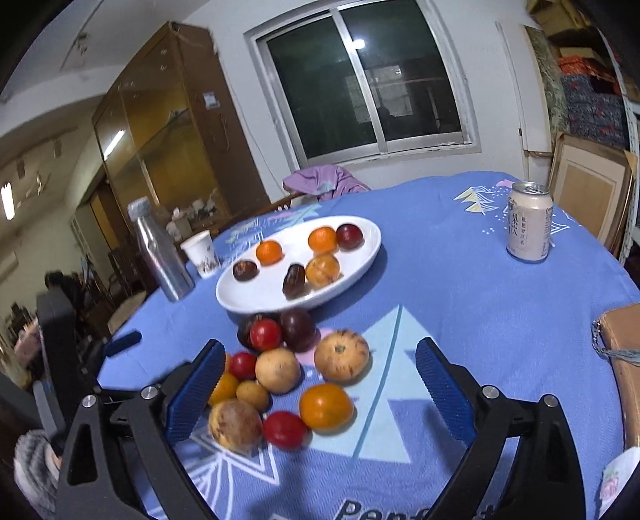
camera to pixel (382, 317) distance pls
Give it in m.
0.25 metres.
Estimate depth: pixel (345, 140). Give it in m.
Around 1.42 metres.
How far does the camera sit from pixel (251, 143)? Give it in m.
Its depth is about 1.42 metres.
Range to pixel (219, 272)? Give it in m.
Maybe 0.50 metres.
